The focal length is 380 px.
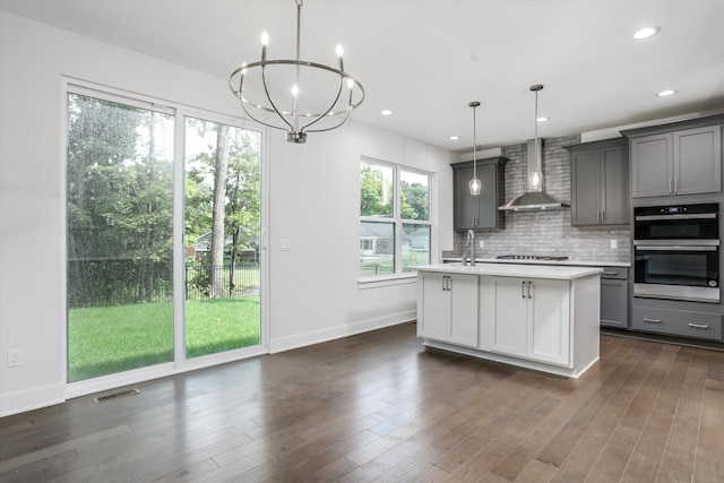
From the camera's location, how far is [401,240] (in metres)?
5.80

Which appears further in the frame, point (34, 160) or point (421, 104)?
point (421, 104)

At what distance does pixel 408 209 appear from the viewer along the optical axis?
6.01 meters

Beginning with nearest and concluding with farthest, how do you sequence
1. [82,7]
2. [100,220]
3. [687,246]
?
[82,7] → [100,220] → [687,246]

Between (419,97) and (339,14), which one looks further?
(419,97)

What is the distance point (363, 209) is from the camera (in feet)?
17.4

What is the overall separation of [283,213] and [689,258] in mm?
4522

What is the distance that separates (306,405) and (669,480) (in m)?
2.11

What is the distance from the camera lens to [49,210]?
283 centimetres

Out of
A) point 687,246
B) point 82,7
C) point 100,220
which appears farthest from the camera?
point 687,246

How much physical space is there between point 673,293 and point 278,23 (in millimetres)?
4947

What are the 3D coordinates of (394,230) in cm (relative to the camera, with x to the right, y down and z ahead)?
(48, -17, 576)

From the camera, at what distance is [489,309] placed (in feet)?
12.4

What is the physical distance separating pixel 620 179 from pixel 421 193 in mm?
2723

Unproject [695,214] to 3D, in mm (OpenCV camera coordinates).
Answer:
(3670, -299, 4230)

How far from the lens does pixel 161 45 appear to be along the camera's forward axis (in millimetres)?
3119

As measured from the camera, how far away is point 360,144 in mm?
5090

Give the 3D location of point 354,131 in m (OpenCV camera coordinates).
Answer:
(-0.10, -1.43, 5.01)

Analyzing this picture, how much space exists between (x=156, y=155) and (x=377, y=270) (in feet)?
10.3

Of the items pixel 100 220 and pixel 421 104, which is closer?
pixel 100 220

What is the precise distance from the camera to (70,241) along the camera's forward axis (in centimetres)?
299

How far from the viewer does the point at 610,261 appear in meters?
5.24

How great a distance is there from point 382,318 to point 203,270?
102 inches
